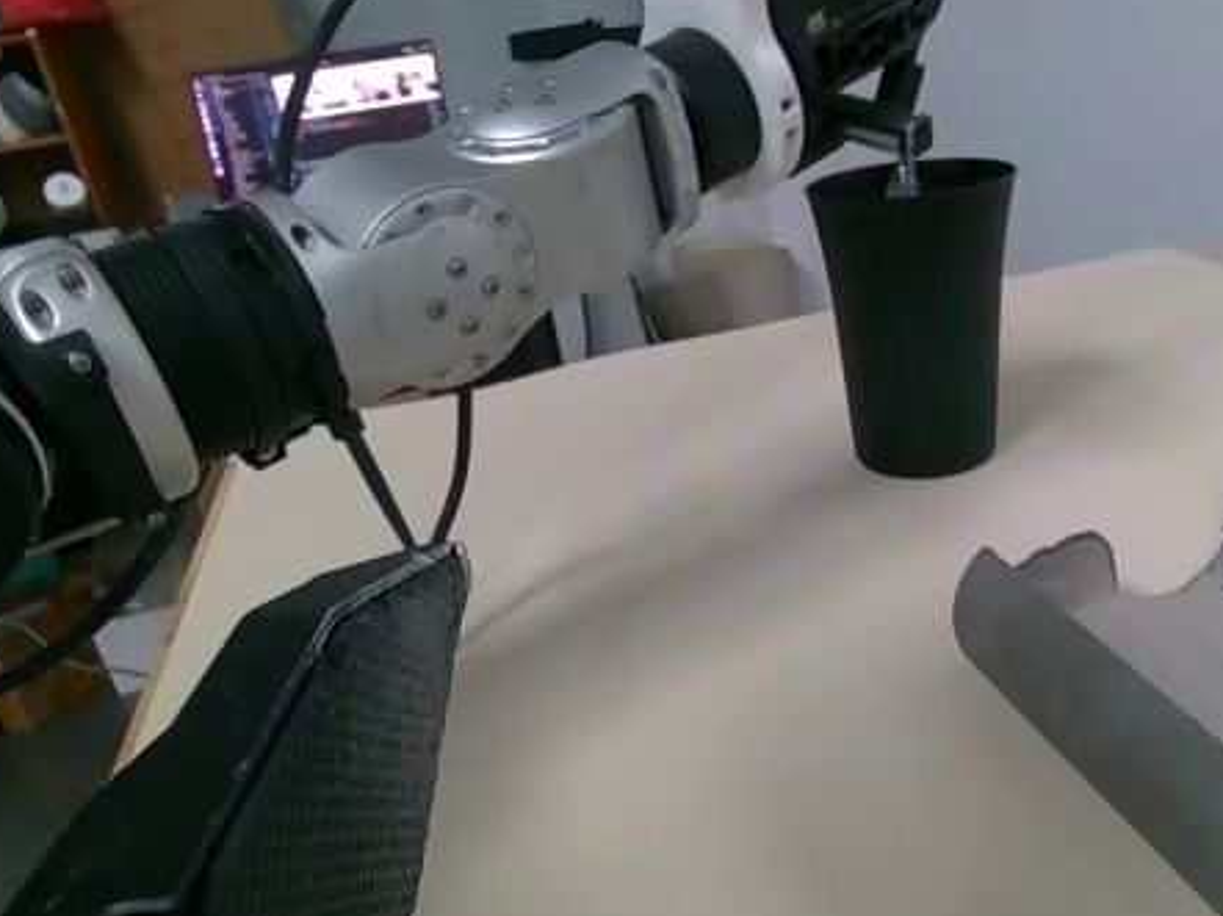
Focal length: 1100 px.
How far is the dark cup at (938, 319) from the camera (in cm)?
45.2
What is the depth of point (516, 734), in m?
0.32
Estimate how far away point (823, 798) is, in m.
0.28
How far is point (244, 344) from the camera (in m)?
0.25
